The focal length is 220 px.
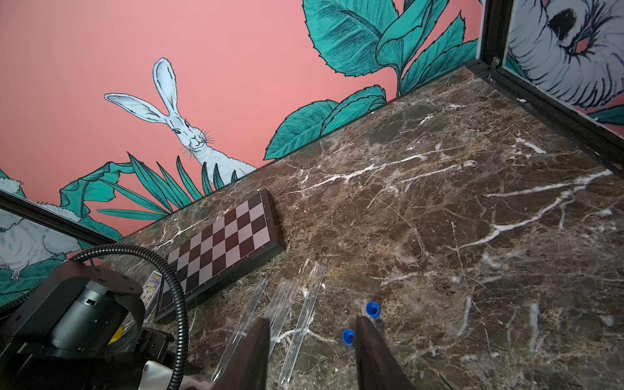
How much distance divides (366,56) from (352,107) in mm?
103

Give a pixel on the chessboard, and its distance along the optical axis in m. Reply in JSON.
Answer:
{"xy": [223, 243], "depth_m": 0.437}

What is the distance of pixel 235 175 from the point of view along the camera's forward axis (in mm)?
633

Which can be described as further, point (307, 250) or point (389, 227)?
point (307, 250)

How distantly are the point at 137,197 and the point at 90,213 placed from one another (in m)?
0.174

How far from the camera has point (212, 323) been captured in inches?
15.04

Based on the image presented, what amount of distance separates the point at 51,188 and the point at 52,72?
33.9 cm

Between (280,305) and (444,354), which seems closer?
(444,354)

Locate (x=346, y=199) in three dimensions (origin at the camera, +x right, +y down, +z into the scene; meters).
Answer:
(0.068, -0.002, 0.397)

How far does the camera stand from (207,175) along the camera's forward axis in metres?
0.626

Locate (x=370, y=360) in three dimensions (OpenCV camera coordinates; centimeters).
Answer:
(1.9, 4.6, 6.7)

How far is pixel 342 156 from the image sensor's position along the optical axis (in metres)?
0.461

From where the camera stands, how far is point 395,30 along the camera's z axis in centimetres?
43.0

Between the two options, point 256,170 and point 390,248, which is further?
point 256,170

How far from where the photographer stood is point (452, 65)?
485mm

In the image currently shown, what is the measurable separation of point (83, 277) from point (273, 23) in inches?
17.63

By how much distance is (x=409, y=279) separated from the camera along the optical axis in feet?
0.924

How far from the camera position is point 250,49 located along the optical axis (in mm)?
430
